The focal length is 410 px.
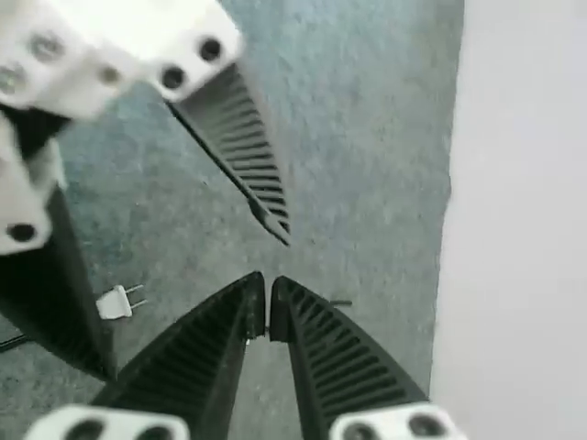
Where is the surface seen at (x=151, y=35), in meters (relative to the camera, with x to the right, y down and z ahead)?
(-0.032, -0.039, 0.088)

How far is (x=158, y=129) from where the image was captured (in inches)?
13.31

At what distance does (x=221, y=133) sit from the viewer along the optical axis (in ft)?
0.39

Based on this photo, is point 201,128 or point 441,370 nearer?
point 201,128

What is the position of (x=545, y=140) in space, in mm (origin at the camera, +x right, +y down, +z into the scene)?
(290, -95, 495)

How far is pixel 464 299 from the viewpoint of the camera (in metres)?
0.55

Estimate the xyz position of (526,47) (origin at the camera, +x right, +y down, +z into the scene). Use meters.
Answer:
(0.283, -0.219, 0.524)

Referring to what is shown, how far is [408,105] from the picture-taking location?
0.53m

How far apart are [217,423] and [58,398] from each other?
0.27m

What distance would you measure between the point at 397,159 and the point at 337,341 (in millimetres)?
444

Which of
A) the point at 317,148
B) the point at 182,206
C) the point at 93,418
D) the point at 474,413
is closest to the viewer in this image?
the point at 93,418

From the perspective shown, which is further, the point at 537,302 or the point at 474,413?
the point at 474,413

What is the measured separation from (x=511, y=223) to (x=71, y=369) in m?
0.49

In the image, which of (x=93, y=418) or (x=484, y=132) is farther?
(x=484, y=132)

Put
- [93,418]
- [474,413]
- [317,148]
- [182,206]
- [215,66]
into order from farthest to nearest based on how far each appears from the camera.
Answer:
1. [474,413]
2. [317,148]
3. [182,206]
4. [215,66]
5. [93,418]

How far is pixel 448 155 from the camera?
586 millimetres

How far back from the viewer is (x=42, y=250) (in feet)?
0.35

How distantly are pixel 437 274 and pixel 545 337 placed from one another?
0.470 feet

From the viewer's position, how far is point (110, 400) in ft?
0.25

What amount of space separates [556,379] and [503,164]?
25.9 cm

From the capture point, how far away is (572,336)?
0.45 meters

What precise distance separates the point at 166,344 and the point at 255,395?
0.32 m

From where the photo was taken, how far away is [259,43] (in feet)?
1.31
